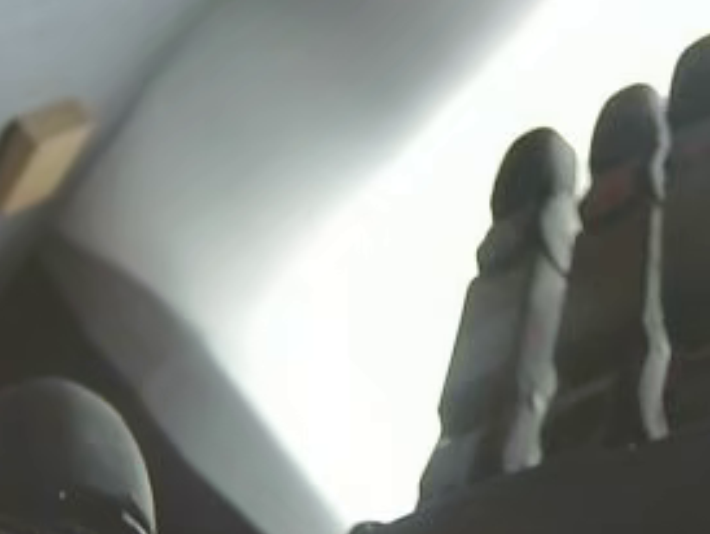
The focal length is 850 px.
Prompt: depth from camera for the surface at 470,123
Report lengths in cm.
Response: approximately 37.8 centimeters

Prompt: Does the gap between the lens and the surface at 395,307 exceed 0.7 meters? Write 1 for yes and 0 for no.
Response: 0

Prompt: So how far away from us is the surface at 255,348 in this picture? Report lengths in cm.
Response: approximately 50.5 centimeters

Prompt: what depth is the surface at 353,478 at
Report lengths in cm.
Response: approximately 51.2 centimeters

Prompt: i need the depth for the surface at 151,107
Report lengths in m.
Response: approximately 0.465 meters

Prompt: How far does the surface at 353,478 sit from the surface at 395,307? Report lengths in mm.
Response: approximately 127 millimeters

